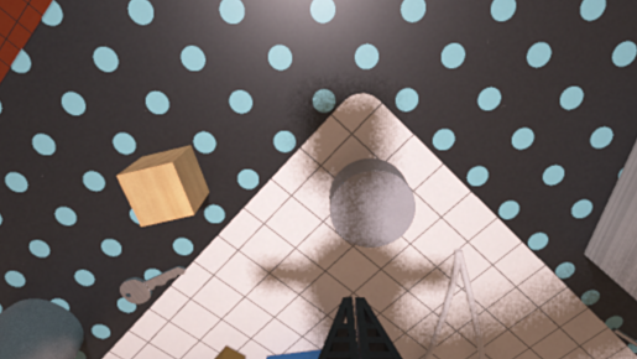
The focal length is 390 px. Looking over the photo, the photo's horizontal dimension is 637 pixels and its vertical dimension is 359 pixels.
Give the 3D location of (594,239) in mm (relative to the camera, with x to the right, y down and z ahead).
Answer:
(193, 42, 266)

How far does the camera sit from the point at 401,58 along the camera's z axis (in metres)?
0.227

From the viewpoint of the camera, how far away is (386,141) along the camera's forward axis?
246mm

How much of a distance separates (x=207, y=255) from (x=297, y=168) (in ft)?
0.305

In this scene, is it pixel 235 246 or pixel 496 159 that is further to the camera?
pixel 235 246

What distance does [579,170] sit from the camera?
252 mm

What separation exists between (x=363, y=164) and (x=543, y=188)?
0.411 feet

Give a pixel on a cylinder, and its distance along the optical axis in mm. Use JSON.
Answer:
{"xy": [371, 203], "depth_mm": 236}

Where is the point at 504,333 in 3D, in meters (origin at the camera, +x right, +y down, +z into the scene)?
(0.147, 0.123, 0.302)

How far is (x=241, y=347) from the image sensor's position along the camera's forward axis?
1.014ft

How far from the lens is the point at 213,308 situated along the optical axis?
0.295m

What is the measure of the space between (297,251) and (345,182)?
2.91 inches

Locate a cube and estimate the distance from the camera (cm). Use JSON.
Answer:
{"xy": [165, 186], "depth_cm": 22.2}

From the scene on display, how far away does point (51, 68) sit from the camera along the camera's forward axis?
0.760 feet

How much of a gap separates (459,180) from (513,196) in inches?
1.58

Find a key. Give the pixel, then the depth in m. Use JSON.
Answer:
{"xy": [146, 287], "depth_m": 0.285}

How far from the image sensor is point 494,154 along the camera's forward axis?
0.814 ft

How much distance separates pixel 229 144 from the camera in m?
0.247
